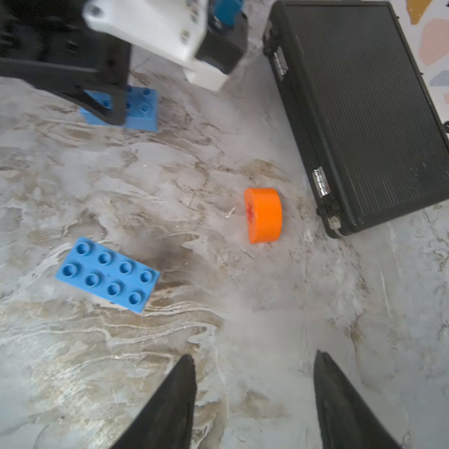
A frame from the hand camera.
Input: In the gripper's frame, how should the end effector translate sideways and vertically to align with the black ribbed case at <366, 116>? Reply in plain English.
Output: Aligning the claw with the black ribbed case at <366, 116> in the tool frame takes 13.8 cm right and 5.8 cm up.
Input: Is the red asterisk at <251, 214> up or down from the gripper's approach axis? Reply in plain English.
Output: To aim directly at the red asterisk at <251, 214>, the end effector must shift, in its own frame, down.
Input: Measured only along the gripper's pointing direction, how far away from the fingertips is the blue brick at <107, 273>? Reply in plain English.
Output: Measured along the approach axis, the fingertips are short of the blue brick at <107, 273> by 9.0 cm.
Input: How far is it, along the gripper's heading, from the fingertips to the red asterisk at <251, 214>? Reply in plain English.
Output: The along-axis distance from the fingertips to the red asterisk at <251, 214> works out to 20.5 cm.
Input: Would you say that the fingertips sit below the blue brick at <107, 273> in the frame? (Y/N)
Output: Y.
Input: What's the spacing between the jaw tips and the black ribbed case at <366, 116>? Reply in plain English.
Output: The straight-line distance between the gripper tips and the black ribbed case at <366, 116> is 32.2 cm.
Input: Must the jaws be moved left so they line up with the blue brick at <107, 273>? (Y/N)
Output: Y
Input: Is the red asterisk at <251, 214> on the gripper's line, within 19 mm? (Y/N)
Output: N
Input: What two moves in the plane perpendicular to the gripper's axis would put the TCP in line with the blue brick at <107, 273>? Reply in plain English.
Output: Aligning the claw with the blue brick at <107, 273> in the end effector's frame takes 11.4 cm left and 2.8 cm down.
